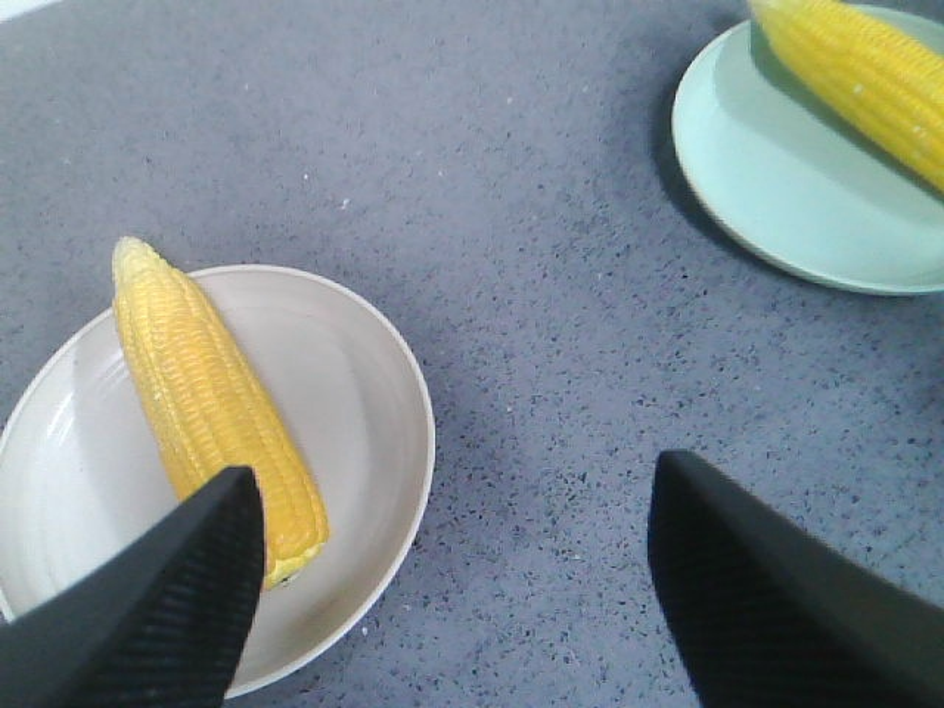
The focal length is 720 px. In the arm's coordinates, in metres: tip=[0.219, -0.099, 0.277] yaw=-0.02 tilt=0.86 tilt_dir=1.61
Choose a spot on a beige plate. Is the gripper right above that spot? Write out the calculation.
Beige plate: pixel (370, 400)
Going straight down, the gripper lands at: (477, 625)
Error right in the picture ≈ -0.049 m
Error up in the picture ≈ 0.099 m
Picture right, in the arm's axes = (cos(yaw), sin(yaw)) = (cos(-0.02), sin(-0.02)) = (1.000, -0.020)
Picture up, in the arm's axes = (-sin(yaw), cos(yaw)) = (0.020, 1.000)
Move = error right × picture right + error up × picture up = -0.049 × (1.000, -0.020) + 0.099 × (0.020, 1.000) = (-0.047, 0.100) m
Target = tip + move = (0.219, -0.099) + (-0.047, 0.100) = (0.172, 0.001) m
Length of the move = √((-0.047)² + 0.100²) = 0.110 m
Lined up (within 0.02 m)? 0.110 ≥ 0.02, so no
